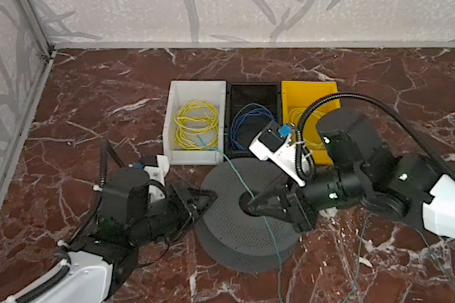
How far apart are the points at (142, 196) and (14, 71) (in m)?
0.641
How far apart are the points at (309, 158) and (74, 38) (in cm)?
83.7
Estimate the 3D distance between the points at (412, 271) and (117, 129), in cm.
67.2
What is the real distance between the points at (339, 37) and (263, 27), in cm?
20.4
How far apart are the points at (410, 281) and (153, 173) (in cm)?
49.7
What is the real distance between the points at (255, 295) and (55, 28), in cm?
82.3
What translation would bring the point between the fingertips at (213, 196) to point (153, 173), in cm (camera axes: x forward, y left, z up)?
-4.1, 9.8, 4.9
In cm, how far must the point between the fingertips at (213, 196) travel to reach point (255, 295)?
18.7
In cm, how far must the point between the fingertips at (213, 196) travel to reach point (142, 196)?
19.2
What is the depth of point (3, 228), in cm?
93.1
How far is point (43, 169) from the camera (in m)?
1.015
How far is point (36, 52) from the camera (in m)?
1.247
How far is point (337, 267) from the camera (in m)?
0.882
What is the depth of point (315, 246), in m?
0.908
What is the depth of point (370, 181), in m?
0.599
